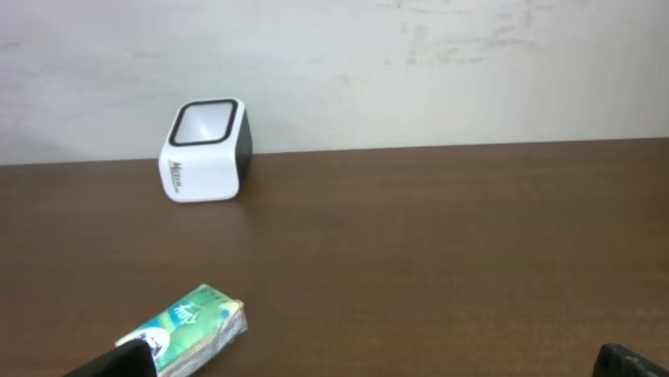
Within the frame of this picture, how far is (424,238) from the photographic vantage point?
43.1 cm

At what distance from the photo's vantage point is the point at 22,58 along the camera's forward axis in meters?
0.65

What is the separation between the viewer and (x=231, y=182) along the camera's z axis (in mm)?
537

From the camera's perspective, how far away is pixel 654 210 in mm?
423

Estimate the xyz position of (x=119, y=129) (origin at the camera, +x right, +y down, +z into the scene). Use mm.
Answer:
(-314, -87, 685)

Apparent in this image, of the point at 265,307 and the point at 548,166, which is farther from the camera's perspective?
the point at 548,166

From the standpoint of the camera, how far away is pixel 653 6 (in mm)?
499

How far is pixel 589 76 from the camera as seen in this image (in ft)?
1.79

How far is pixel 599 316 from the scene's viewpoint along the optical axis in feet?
1.02

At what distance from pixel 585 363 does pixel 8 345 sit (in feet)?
1.42

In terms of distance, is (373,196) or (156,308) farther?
(373,196)

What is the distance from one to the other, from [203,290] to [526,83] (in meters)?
0.46

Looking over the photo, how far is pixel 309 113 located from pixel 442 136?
186 millimetres

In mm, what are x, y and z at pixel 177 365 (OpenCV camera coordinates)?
(-101, 114, 294)

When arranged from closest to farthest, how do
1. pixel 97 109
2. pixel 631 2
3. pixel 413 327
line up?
pixel 413 327 < pixel 631 2 < pixel 97 109

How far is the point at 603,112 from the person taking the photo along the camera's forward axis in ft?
1.85

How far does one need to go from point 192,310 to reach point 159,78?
1.343ft

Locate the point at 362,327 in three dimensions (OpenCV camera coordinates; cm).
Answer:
(2.2, 10.6, 33.6)

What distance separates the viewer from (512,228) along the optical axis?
1.400 ft

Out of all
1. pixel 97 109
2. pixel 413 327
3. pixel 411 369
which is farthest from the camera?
pixel 97 109

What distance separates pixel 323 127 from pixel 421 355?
0.40 metres

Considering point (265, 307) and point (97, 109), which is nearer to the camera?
point (265, 307)

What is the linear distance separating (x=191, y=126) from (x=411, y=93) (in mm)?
284
